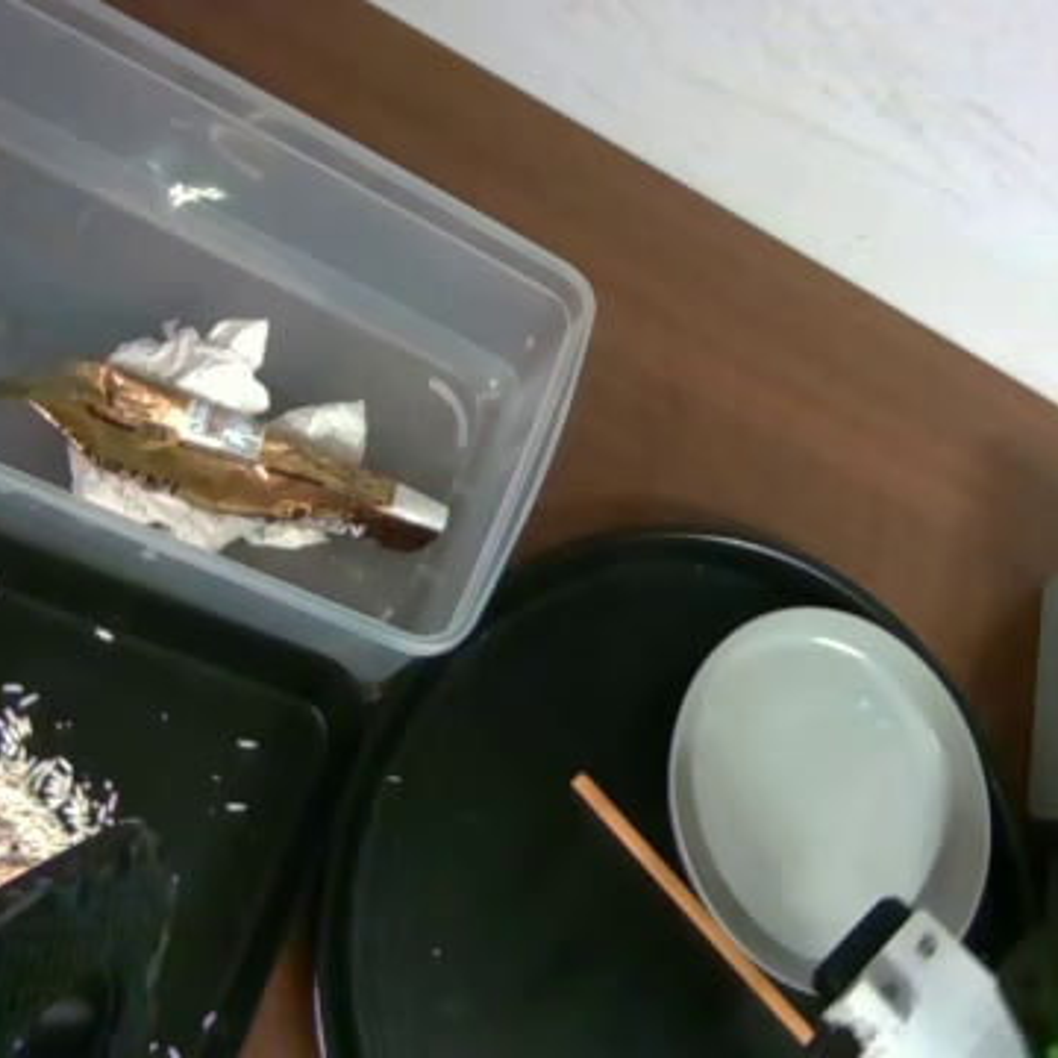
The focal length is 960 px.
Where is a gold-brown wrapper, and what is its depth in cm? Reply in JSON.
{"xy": [160, 436], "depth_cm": 36.5}
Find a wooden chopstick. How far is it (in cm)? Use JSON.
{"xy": [586, 789], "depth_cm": 43.4}
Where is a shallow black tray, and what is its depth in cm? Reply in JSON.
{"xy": [506, 944], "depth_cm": 40.4}
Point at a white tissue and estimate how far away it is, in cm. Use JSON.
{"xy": [207, 365], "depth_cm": 38.1}
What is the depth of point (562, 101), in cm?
58.6
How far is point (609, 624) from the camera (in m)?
0.475
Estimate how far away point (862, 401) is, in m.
0.611
